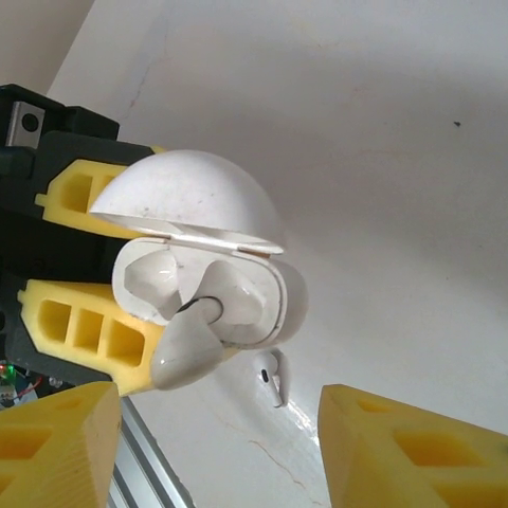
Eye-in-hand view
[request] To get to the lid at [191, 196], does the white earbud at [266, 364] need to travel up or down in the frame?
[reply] up
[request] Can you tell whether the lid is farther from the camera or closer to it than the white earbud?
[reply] closer
